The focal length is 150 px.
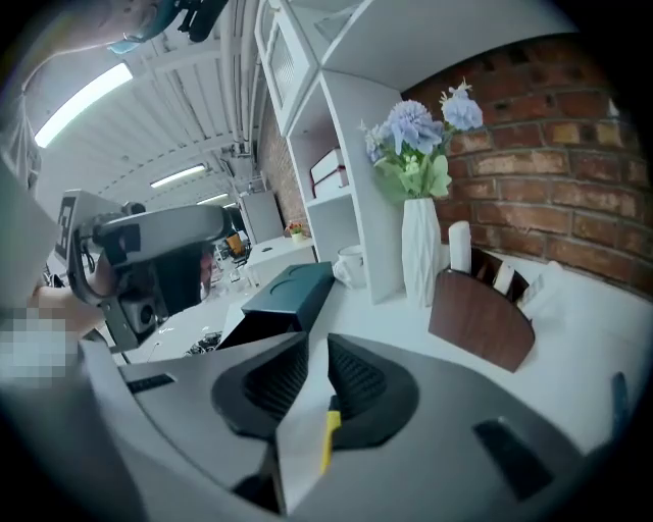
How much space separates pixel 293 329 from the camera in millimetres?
264

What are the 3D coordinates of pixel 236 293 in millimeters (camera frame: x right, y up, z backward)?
(-1413, -584, -2495)

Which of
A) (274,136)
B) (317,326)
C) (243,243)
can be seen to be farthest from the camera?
(243,243)

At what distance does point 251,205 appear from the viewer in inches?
87.31

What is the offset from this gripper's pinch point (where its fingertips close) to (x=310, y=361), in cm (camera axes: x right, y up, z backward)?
(-0.4, -11.8, -12.6)

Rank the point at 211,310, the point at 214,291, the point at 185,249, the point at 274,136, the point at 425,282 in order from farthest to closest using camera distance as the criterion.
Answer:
the point at 214,291
the point at 211,310
the point at 274,136
the point at 425,282
the point at 185,249

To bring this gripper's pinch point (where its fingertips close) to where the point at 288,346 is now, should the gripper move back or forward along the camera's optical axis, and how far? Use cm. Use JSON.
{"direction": "back", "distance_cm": 2.1}

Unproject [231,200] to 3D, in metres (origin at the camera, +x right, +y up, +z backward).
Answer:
(-2.380, 1.651, -3.810)

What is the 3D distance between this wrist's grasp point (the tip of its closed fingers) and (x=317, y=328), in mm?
218

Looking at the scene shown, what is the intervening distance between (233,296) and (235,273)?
0.503m

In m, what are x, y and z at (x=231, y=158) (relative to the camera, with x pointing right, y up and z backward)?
(-1.834, 2.168, -2.702)

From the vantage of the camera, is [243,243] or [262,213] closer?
[262,213]

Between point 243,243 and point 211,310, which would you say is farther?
point 243,243

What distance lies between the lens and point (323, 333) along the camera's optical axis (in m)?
0.287

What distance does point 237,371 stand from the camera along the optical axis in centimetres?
5.0

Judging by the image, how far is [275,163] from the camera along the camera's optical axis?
1815 millimetres

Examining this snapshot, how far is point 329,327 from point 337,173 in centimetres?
34.7

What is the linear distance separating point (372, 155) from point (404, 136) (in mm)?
74

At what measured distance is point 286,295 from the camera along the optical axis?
333mm

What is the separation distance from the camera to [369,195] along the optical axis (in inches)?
10.30

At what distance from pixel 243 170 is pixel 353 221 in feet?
12.864

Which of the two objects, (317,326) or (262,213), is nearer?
(317,326)

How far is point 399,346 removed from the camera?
21.4cm

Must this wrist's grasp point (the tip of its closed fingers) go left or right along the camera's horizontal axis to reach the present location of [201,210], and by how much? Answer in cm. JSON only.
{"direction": "left", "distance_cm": 7.4}

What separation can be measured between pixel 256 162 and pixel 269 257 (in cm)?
307.2

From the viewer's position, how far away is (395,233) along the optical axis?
30.6 centimetres

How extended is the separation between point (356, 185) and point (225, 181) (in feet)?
14.564
